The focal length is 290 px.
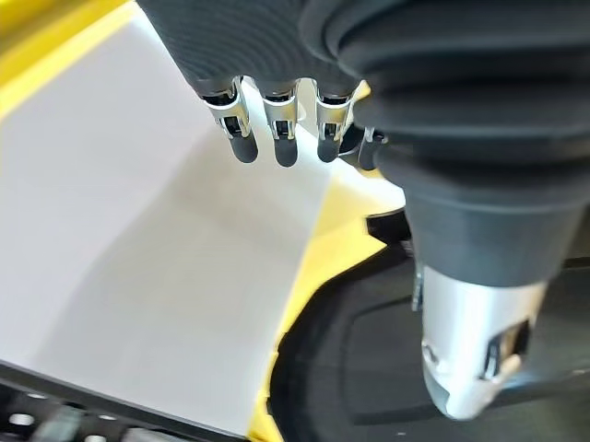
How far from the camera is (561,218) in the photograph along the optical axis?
5.5 cm

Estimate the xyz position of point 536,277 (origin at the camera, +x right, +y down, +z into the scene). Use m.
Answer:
(0.052, 0.009, 0.064)

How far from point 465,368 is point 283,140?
0.168 m

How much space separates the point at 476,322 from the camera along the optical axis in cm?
7.7

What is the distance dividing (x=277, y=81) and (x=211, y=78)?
2.6 cm

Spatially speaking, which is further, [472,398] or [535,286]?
[472,398]

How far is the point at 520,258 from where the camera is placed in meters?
0.061

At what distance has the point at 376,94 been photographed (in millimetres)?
62

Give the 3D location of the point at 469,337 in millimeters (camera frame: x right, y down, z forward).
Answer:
(49, 29, 84)

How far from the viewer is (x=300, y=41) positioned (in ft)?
0.226

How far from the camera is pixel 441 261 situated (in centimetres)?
7.1

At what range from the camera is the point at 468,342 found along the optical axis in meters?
0.085

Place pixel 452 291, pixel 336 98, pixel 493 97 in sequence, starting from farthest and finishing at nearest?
pixel 336 98 → pixel 452 291 → pixel 493 97

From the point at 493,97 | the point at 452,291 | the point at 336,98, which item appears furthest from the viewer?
the point at 336,98

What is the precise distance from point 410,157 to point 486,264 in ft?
0.096

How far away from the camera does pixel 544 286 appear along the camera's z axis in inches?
2.78

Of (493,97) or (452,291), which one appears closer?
(493,97)

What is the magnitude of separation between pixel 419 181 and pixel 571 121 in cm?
2.5

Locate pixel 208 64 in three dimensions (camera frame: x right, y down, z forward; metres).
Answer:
(-0.027, -0.051, 0.085)

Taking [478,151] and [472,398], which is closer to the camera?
[478,151]

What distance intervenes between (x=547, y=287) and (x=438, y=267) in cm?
13.5

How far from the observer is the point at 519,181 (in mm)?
53

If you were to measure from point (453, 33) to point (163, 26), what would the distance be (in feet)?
0.229
